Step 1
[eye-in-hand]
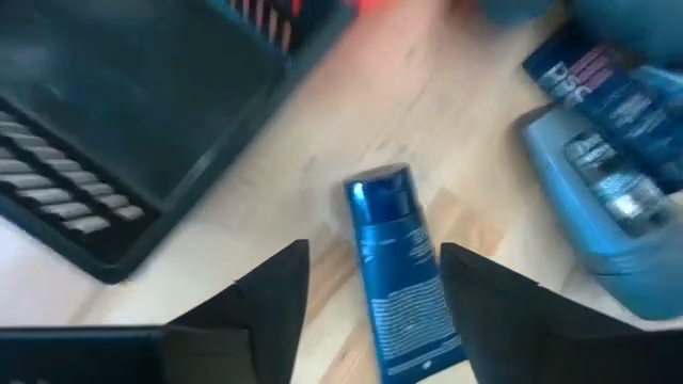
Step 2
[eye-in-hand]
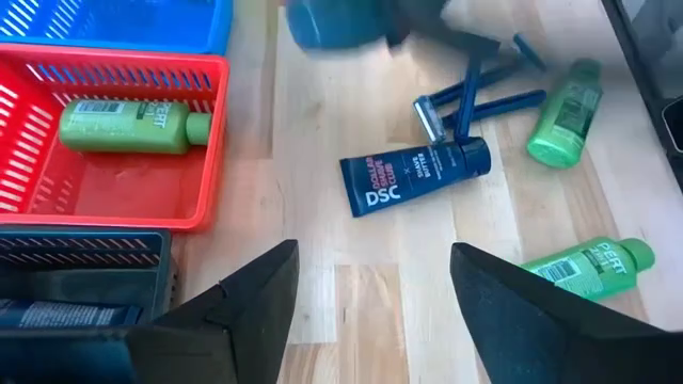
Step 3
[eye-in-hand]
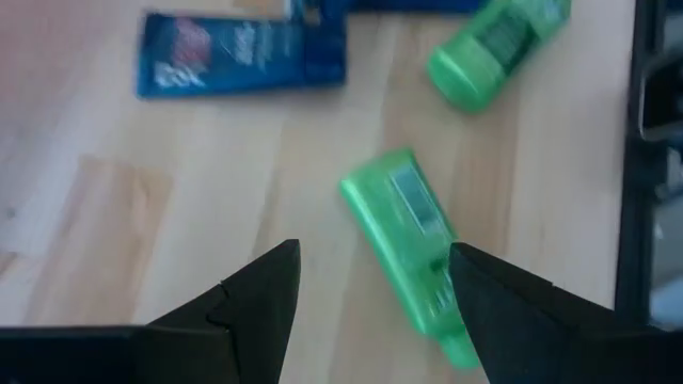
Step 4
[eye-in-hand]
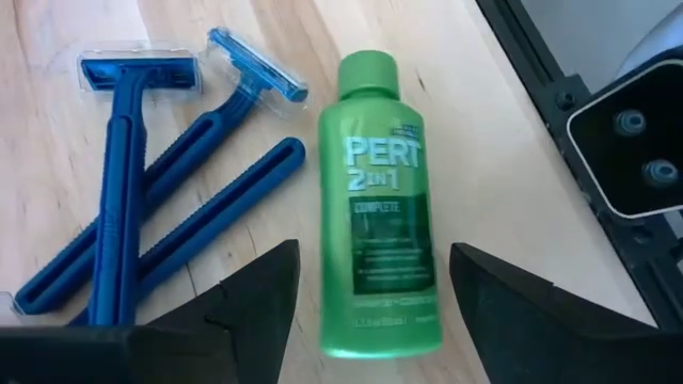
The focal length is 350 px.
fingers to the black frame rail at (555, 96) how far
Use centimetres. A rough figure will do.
10

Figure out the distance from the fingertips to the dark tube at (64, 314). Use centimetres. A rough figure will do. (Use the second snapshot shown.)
20

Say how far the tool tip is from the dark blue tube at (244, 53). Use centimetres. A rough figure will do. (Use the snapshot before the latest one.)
11

